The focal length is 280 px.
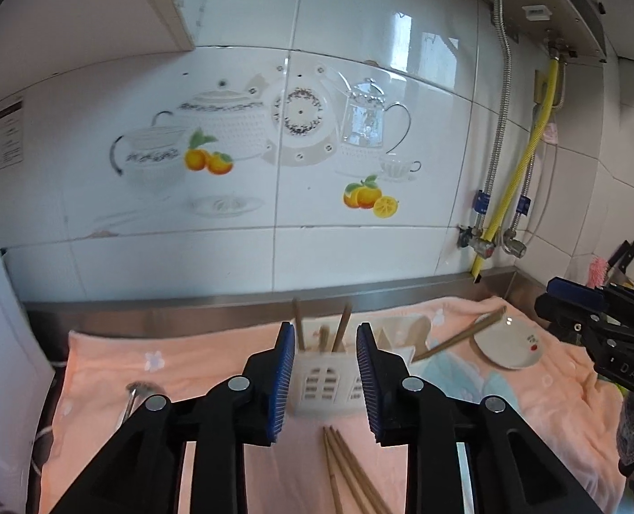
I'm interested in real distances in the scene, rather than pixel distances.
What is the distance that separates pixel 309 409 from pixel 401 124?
0.434m

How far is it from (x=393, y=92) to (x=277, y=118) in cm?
17.7

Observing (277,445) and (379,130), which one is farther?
(379,130)

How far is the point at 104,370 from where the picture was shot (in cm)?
33.1

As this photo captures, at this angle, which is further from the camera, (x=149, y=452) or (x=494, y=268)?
(x=494, y=268)

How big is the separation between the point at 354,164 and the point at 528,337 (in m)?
0.549

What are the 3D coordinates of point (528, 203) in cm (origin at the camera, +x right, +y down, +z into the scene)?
(45.4, -11.8, 46.3)

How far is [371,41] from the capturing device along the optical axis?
0.983 ft

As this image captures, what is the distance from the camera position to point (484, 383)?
0.410 metres

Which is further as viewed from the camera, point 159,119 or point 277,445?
point 277,445

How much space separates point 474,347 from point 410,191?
1.167ft

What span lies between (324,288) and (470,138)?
1.255ft

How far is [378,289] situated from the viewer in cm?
47.8

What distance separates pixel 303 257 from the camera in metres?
0.427

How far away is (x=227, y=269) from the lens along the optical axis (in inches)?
15.58

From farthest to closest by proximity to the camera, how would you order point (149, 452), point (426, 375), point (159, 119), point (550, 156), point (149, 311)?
point (550, 156) → point (426, 375) → point (149, 311) → point (159, 119) → point (149, 452)

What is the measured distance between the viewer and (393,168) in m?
0.403

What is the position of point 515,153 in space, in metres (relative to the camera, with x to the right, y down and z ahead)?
(0.430, -0.229, 0.462)

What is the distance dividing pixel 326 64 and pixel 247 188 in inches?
7.88

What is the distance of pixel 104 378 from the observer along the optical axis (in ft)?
1.044

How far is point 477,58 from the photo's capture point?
345 mm

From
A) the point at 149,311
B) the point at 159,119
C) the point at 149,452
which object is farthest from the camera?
the point at 149,311

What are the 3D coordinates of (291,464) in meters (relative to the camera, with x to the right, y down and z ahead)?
(-0.034, 0.262, 0.277)
